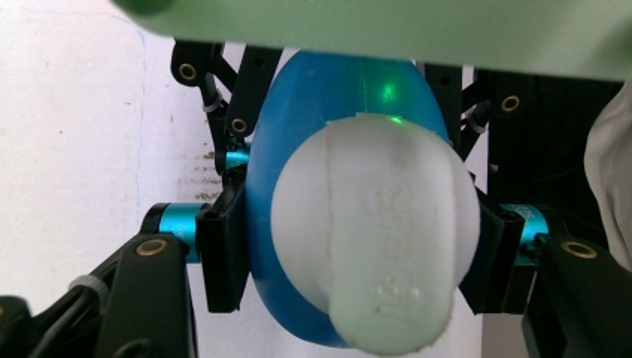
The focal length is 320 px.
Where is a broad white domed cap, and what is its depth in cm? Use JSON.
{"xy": [376, 220], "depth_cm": 5.5}
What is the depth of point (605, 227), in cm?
35.2
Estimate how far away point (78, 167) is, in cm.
26.9
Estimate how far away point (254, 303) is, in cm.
27.2
